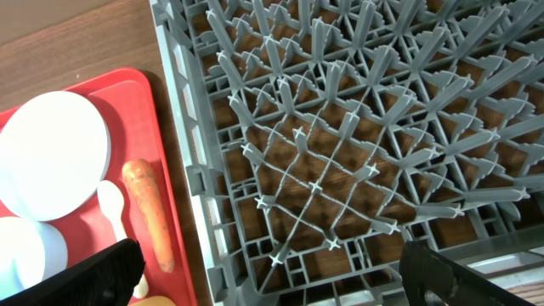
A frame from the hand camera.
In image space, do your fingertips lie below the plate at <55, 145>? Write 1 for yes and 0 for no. 1
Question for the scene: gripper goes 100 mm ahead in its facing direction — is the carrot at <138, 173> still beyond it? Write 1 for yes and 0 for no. 1
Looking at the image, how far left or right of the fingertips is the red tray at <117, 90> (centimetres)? left: 22.6
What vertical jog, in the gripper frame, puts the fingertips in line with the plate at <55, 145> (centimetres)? down: 8.7
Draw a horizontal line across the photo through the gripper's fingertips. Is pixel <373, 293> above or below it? below
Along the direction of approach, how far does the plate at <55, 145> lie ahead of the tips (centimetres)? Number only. 29.6
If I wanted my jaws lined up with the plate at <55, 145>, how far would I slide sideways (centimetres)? left: 31.7
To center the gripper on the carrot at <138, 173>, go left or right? left
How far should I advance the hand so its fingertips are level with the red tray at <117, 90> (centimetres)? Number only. 33.2
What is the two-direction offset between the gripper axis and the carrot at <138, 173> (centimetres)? left: 16.2, down: 9.4
